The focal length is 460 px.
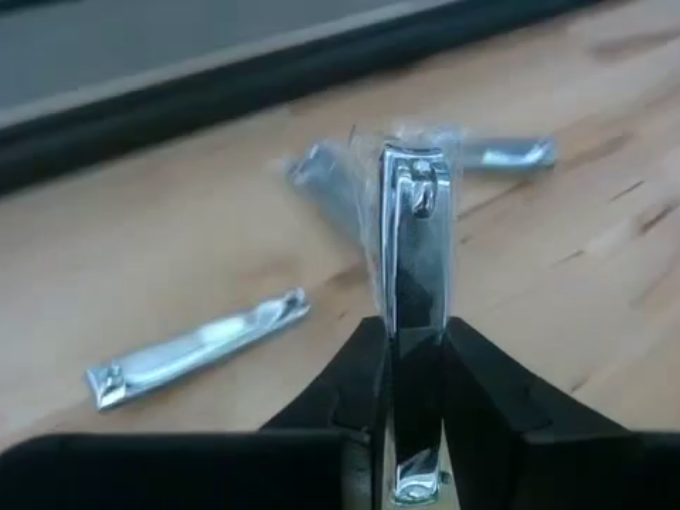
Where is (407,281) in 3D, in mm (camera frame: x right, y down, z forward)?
(14, 6, 97)

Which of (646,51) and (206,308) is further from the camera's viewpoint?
(646,51)

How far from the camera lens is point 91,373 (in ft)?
0.545

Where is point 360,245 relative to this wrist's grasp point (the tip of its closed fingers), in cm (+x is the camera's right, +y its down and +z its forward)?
(-0.9, -2.4, 9.5)

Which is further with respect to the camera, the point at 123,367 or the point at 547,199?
the point at 547,199

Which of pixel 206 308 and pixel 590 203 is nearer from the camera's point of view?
pixel 206 308

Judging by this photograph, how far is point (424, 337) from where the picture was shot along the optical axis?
0.097 m

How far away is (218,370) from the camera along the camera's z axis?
17.4 centimetres

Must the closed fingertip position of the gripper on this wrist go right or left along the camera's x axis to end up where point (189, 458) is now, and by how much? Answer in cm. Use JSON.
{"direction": "left", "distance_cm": 3.0}

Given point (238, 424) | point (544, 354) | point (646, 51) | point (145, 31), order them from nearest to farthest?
1. point (238, 424)
2. point (544, 354)
3. point (145, 31)
4. point (646, 51)

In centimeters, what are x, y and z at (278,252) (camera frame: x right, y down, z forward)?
(-2.6, -0.1, 19.9)

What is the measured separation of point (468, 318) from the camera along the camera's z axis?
193mm

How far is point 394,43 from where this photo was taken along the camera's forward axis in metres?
0.248

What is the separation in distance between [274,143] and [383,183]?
0.138 metres

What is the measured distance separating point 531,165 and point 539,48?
10.5cm

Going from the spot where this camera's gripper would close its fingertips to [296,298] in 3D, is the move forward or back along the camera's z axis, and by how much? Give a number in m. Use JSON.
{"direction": "forward", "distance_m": 0.080}

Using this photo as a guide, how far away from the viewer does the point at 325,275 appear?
0.196 meters

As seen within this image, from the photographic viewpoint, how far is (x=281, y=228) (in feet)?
0.669

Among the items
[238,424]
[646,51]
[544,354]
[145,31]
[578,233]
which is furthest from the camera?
[646,51]

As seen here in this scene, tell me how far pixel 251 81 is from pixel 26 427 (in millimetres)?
165

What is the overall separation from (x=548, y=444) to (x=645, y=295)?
0.194 metres

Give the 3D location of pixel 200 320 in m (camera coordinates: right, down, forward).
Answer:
(-0.054, 0.026, 0.182)

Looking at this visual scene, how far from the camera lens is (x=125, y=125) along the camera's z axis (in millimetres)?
202

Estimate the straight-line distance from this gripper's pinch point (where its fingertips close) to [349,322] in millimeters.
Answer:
81

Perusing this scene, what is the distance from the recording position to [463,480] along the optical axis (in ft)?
0.261

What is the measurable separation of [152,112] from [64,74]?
0.172 ft

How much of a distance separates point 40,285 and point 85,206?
0.123 ft
